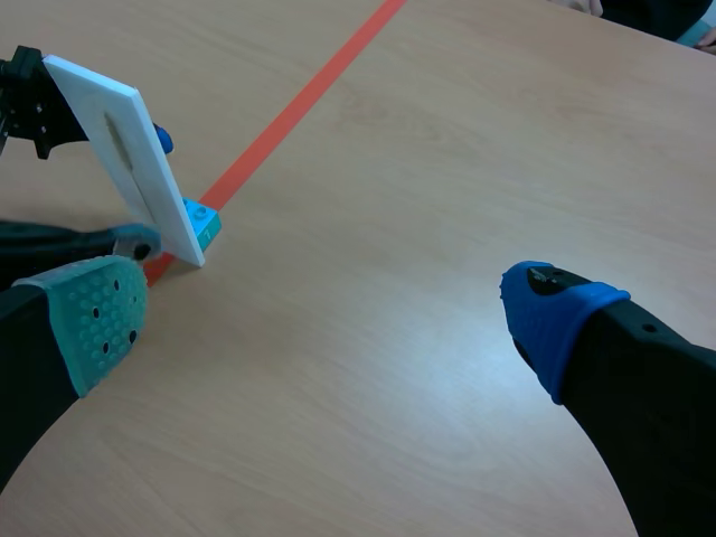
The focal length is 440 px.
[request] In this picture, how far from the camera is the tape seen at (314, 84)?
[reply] Roughly 429 millimetres from the viewpoint.
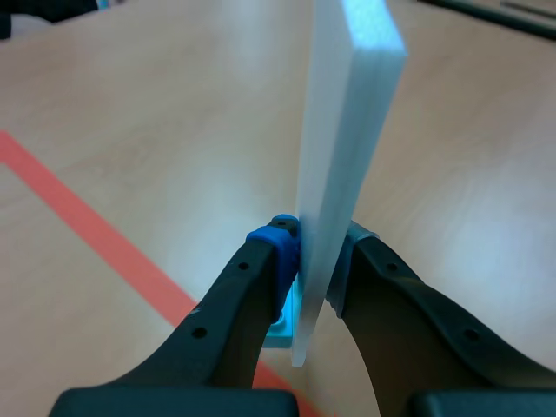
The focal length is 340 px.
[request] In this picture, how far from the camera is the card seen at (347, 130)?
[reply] Roughly 60 millimetres from the viewpoint.
